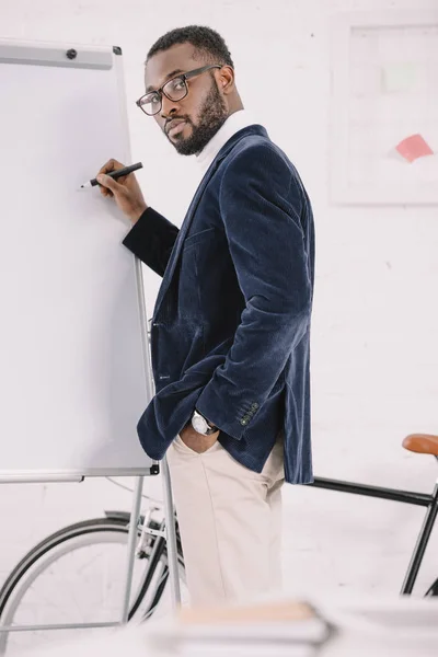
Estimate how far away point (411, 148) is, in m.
3.436
